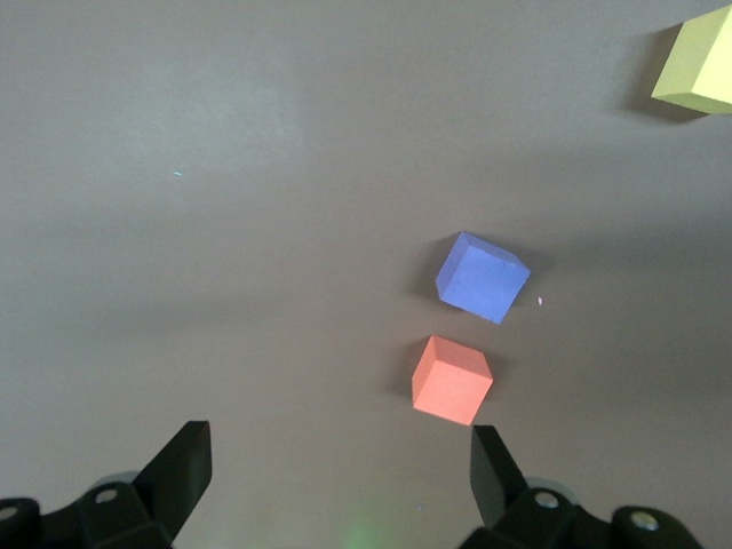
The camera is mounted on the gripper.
<question>Slicing the image top to bottom at a point between the yellow block at pixel (x=694, y=80) and the light blue block at pixel (x=482, y=277), would the yellow block at pixel (x=694, y=80) be in the left or right half?</question>
<answer>right</answer>
<question>If this camera image were flipped horizontally twice, which side of the orange block at pixel (x=453, y=378) would the yellow block at pixel (x=694, y=80) be on: left or right?</question>
<answer>right</answer>
<question>Say the light blue block at pixel (x=482, y=277) is blown leftward. Does it drift toward the middle or the edge of the image?</question>
<answer>the middle</answer>
